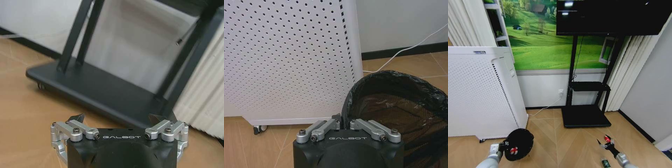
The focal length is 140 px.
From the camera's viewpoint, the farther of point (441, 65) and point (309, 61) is point (441, 65).
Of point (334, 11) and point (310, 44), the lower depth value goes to point (334, 11).
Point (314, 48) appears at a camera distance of 352 millimetres.
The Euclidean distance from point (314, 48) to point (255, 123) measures 523 millimetres.
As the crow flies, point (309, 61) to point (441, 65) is 777 millimetres.
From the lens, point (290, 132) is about 660 millimetres away.
